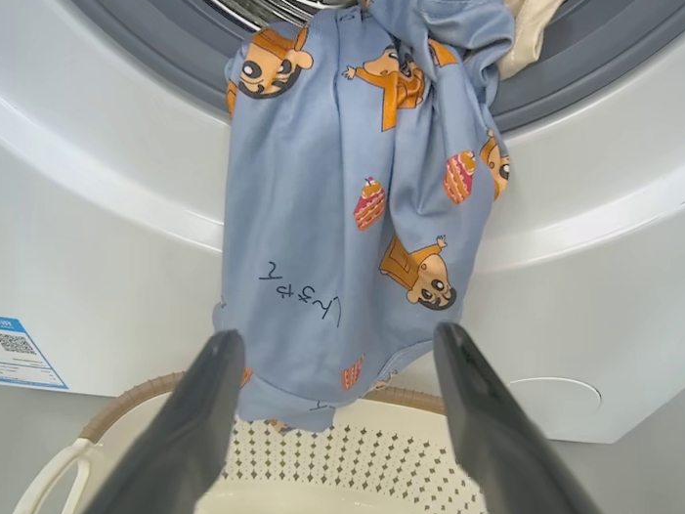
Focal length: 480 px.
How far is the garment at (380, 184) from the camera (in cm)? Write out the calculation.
Actual size ≈ 11.9 cm
Opposite edges: (231, 138), (487, 217)
Size in the image = √((487 − 231)² + (217 − 138)²) = 268 px
Depth = focal length × actual size / size in the image = 480 × 11.9 / 268 = 21.3 cm
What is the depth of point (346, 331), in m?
0.25
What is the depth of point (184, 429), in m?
0.07
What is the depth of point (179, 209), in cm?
26.9
